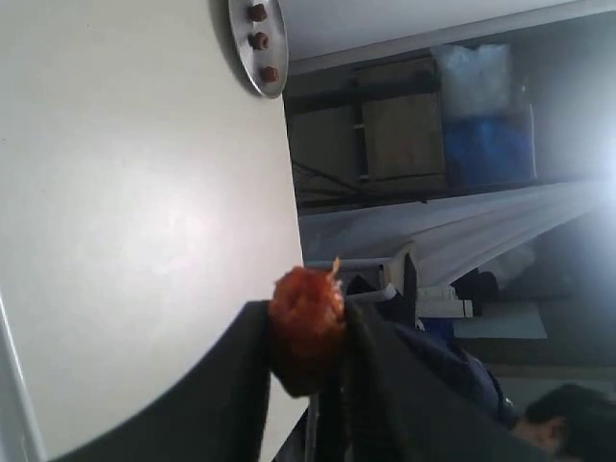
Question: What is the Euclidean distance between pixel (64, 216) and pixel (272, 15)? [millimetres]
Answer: 542

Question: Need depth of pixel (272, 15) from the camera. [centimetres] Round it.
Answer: 78

